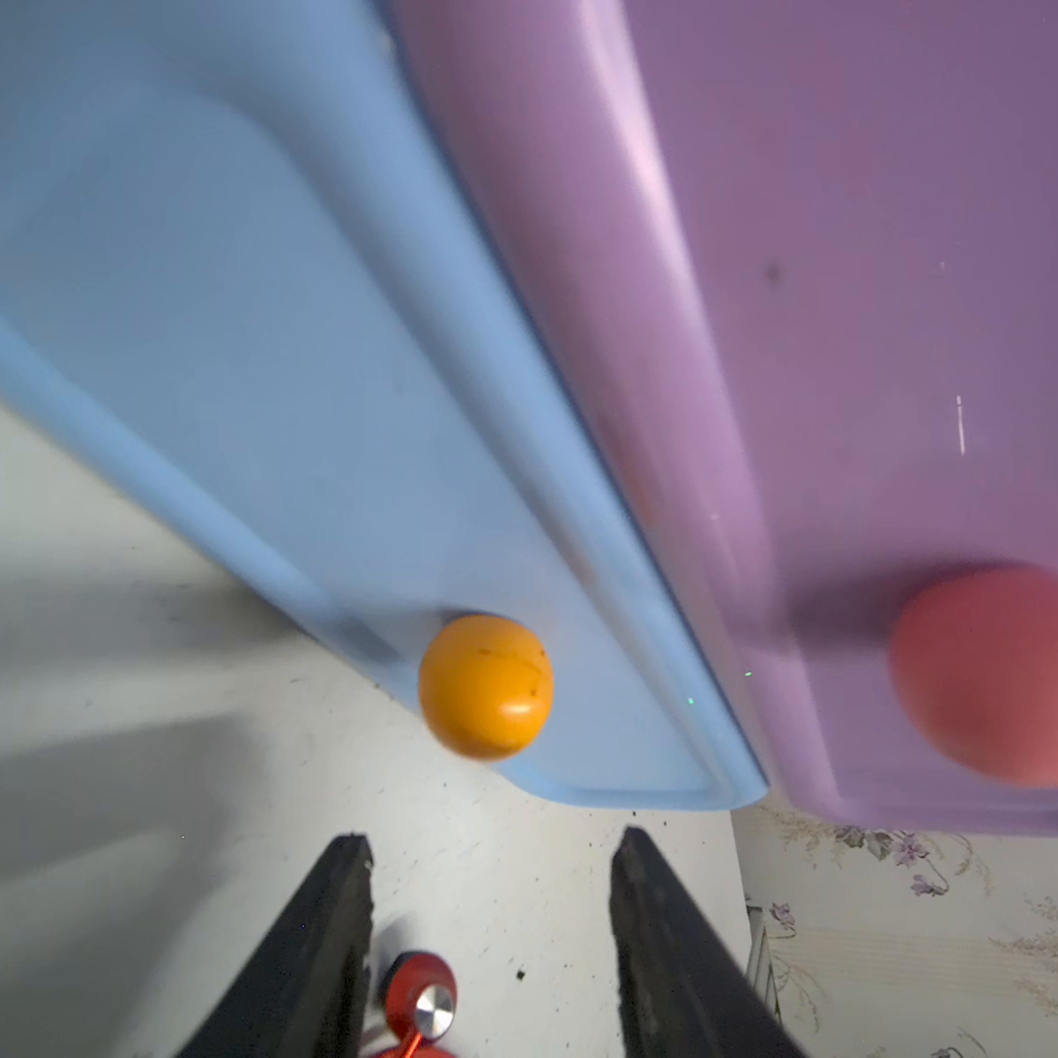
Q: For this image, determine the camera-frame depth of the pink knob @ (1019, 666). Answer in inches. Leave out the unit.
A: 2.5
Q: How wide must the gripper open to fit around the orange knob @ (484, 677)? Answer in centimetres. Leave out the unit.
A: 2.3
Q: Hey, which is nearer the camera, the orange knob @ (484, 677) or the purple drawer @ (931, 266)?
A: purple drawer
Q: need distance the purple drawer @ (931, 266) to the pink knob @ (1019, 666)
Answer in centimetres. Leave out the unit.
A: 4.2
